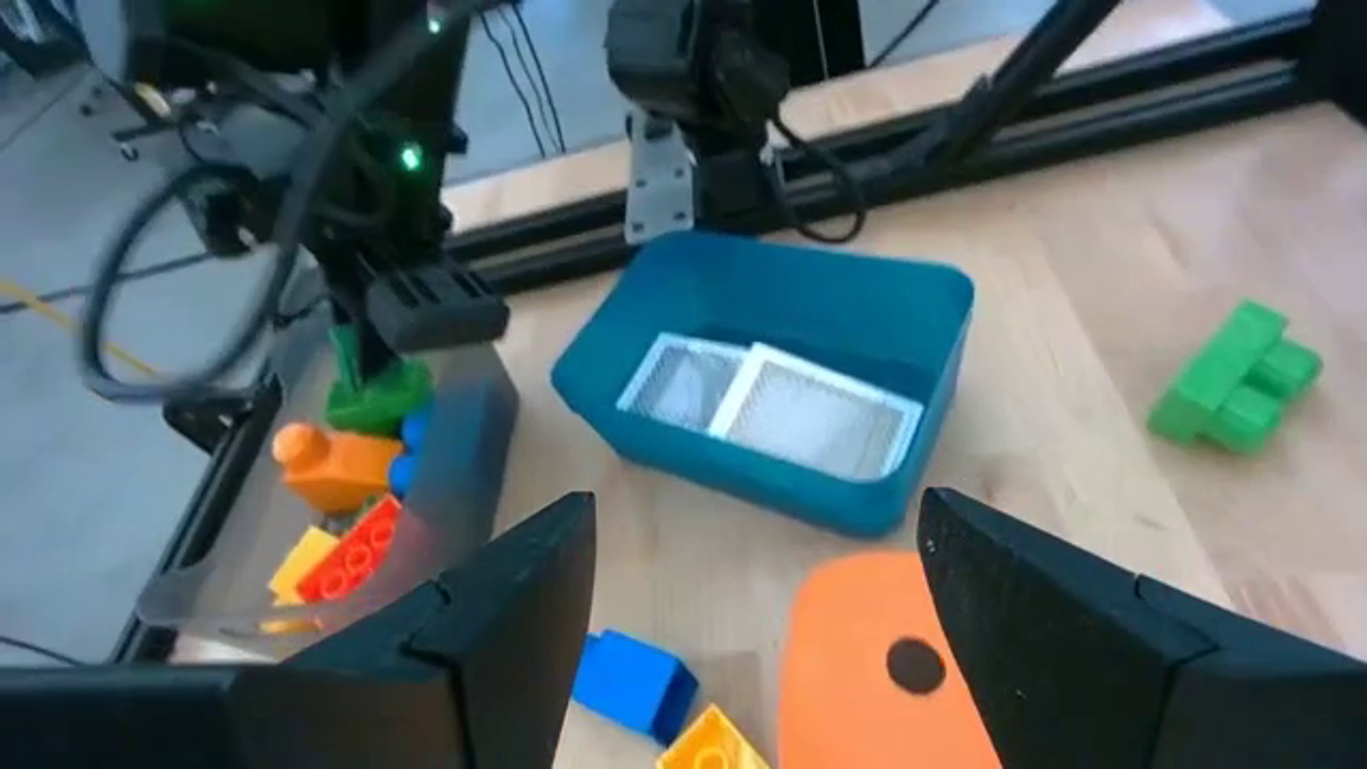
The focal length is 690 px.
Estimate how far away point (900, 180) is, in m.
0.454
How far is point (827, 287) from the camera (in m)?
0.370
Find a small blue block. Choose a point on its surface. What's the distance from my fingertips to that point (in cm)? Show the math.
Where the fingertips would meet: pixel (753, 512), depth ≈ 11.0 cm
Small blue block: pixel (631, 682), depth ≈ 28.2 cm
Ahead = object depth − fingertip depth = 28.2 − 11.0 = 17.2 cm
Right of the fingertips ≈ -3.4 cm
Down from the fingertips ≈ 10.0 cm
Total distance = √(ahead² + right² + down²) = √(17.2² + (-3.4)² + 10.0²) = 20.2 cm
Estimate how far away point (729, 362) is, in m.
0.388
